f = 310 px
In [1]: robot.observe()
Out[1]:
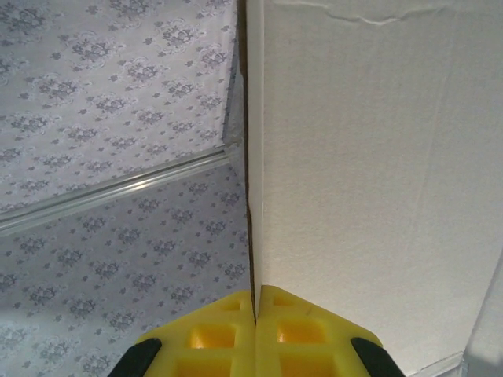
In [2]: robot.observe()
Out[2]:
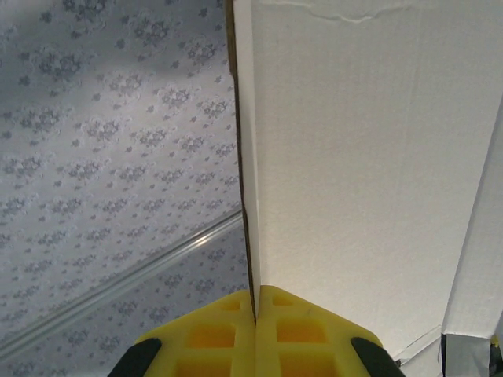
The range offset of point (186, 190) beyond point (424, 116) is 60cm.
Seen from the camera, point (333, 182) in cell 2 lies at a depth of 11cm.
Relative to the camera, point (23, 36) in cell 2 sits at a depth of 36cm.
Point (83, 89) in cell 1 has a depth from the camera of 49cm.
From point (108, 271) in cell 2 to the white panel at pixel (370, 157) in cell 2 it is 80cm.
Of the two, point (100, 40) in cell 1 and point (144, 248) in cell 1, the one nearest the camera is point (100, 40) in cell 1.
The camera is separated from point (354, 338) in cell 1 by 6cm.
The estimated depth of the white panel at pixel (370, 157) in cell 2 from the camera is 11cm.
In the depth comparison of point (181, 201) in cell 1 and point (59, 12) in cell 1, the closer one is point (59, 12) in cell 1.
